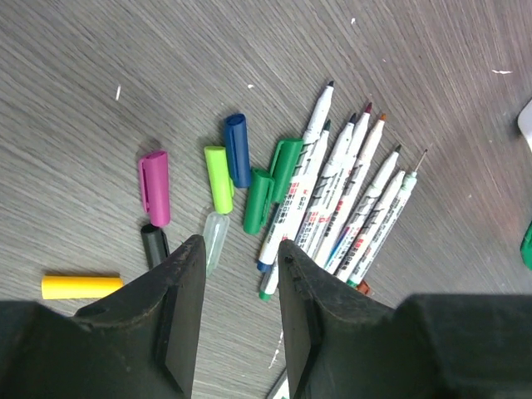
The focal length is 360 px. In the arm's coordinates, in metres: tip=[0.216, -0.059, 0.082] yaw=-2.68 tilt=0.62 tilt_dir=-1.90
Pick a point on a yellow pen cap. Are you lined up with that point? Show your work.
Yellow pen cap: pixel (61, 287)
Going straight down, the gripper lands at: (185, 185)
Error right in the image ≈ -0.074 m
Error up in the image ≈ -0.041 m
Image right, in the arm's axes = (cos(yaw), sin(yaw)) = (cos(-2.68), sin(-2.68)) = (-0.895, -0.445)
Image up, in the arm's axes = (-sin(yaw), cos(yaw)) = (0.445, -0.895)
Move = error right · image right + error up · image up = -0.074 · (-0.895, -0.445) + (-0.041) · (0.445, -0.895) = (0.048, 0.070) m
Target = tip + move = (0.216, -0.059) + (0.048, 0.070) = (0.264, 0.011) m
Length of the move = √(0.048² + 0.070²) = 0.085 m
Lined up (within 0.02 m)? 0.085 ≥ 0.02, so no
